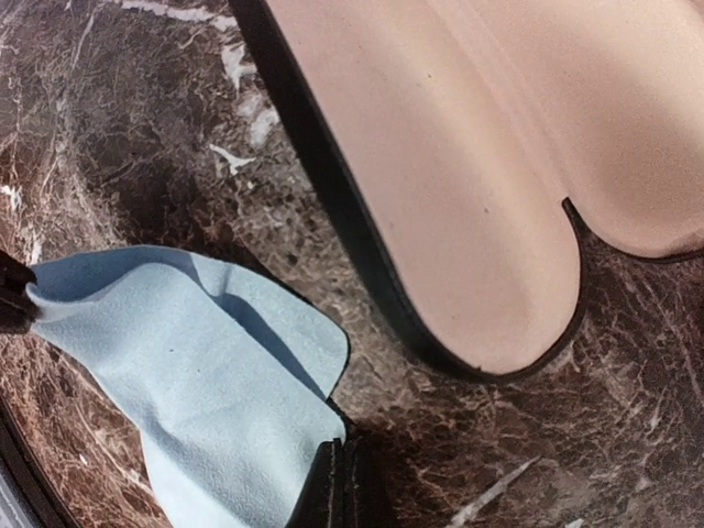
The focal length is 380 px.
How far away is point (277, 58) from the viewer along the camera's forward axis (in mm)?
54

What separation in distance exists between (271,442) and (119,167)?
0.109 metres

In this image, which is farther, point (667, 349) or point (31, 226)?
point (31, 226)

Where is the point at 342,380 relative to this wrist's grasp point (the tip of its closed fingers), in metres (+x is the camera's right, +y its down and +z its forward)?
(0.000, -0.021, 0.005)

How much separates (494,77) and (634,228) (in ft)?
0.167

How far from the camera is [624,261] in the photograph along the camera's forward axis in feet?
0.270

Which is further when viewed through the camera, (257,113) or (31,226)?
(31,226)

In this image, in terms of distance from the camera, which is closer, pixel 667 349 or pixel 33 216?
pixel 667 349

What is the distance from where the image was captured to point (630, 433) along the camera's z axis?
0.078m

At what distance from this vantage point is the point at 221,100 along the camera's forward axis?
111 millimetres

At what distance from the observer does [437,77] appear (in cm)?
9.0

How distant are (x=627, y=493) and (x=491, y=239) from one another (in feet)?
0.300

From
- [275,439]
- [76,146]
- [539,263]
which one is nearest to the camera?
[539,263]

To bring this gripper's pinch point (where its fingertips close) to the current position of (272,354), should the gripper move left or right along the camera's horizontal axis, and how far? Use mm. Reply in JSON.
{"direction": "left", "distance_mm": 20}

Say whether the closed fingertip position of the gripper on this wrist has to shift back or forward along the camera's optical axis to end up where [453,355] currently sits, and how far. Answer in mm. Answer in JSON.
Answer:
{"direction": "back", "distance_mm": 46}

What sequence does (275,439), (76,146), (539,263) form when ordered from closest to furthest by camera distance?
(539,263) < (275,439) < (76,146)

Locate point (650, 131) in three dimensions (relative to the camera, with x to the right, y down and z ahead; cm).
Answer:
(7.3, -3.2, 6.5)

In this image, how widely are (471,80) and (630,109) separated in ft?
0.139

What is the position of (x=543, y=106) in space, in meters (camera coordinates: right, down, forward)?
(0.051, -0.040, 0.080)

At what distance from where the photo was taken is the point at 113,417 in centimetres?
11.6

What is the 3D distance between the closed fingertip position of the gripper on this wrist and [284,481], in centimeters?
2.1

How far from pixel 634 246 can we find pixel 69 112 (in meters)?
0.211

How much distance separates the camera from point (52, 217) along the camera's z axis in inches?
5.09

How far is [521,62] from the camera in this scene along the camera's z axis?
0.266ft

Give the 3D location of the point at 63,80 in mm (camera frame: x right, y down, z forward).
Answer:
(-137, -91, 136)

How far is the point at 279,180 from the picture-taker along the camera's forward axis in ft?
0.345

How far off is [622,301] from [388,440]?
74 mm
